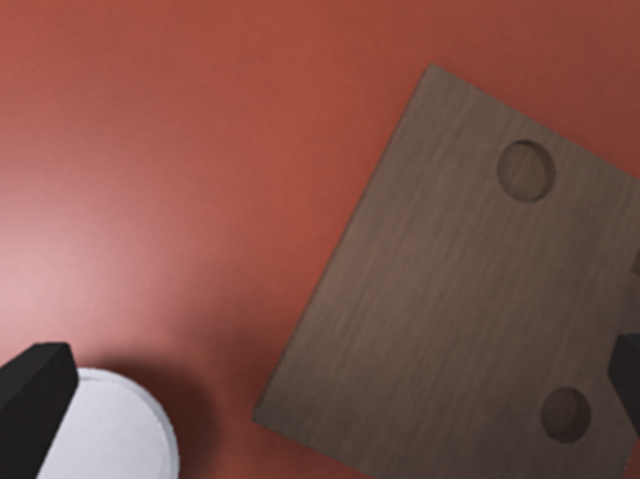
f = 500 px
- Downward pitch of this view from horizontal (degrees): 84°
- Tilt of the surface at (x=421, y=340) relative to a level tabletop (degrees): 0°
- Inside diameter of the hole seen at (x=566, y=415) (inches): 0.6 inches
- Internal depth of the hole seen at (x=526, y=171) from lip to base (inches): 0.2 inches
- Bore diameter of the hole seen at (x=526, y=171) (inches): 0.8 inches
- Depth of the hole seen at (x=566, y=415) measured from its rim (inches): 0.3 inches
